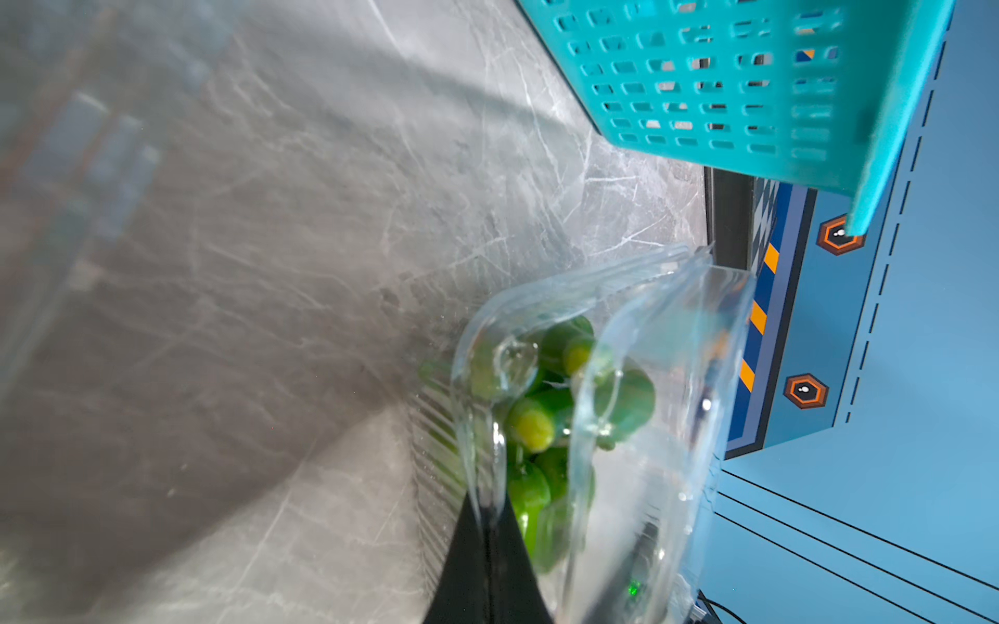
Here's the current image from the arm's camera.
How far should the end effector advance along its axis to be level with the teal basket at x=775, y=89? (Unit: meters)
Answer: 0.058 m
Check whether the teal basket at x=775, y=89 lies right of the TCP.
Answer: yes
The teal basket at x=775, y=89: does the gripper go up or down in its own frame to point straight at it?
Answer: up
